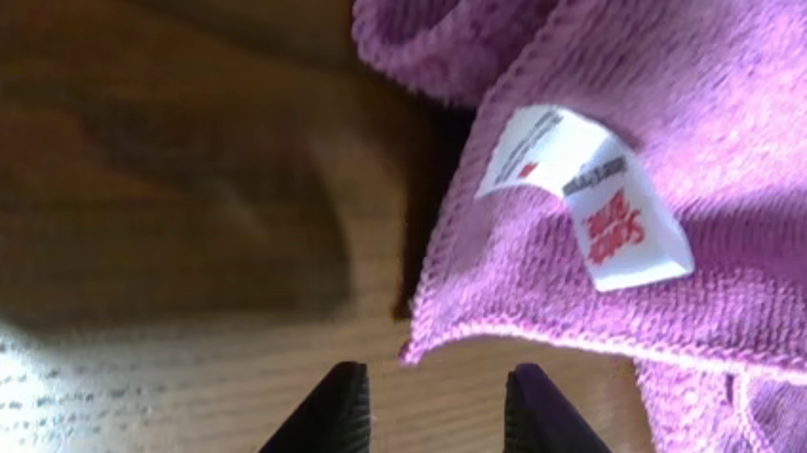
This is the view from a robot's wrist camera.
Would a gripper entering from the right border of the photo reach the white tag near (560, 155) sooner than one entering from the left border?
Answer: yes
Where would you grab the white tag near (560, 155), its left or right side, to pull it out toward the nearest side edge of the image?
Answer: right
